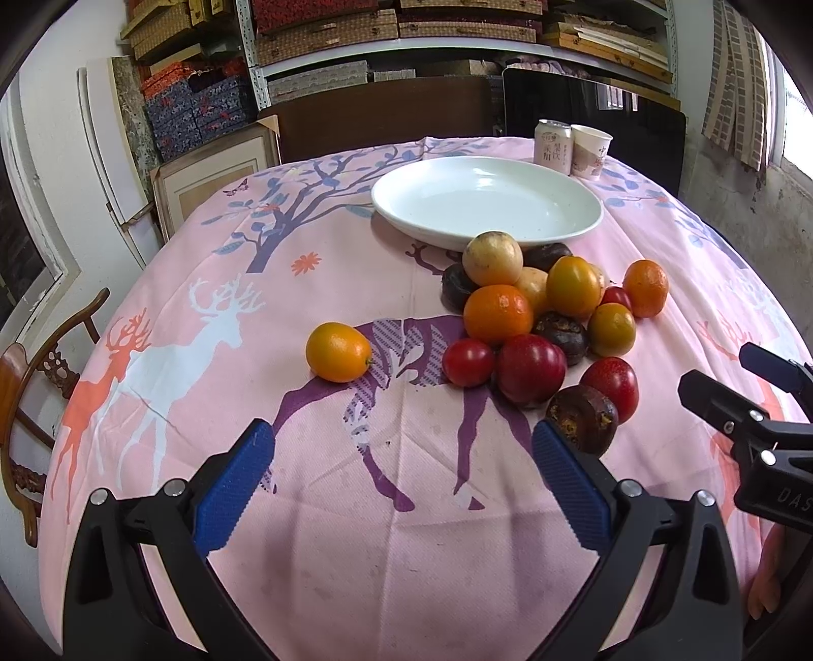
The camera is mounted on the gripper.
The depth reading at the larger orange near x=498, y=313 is 6.8 inches.
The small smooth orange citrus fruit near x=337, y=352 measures 1.6 inches across.
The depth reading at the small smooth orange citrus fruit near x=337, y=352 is 7.0 inches.
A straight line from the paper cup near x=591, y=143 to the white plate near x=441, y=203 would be 11.3 inches long.
